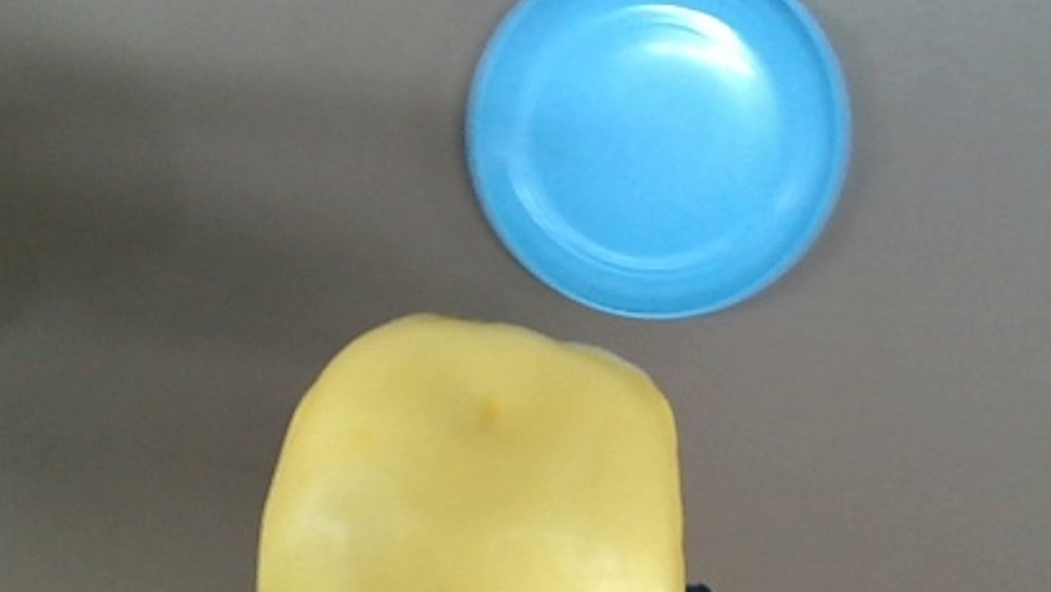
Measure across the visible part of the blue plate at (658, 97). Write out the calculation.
Real span ≈ 20.0 cm
Edges: (468, 130), (849, 130)
Span in pixels = 849 - 468 = 381 px
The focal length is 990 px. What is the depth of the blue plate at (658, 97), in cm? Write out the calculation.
Depth = focal length × real span / span in pixels = 990 × 20.0 / 381 = 52.0 cm
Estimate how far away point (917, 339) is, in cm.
55.3
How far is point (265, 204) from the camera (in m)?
0.570
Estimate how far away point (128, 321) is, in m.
0.596
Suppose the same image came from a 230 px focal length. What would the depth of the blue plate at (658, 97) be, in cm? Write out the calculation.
Depth = focal length × real span / span in pixels = 230 × 20.0 / 381 = 12.1 cm
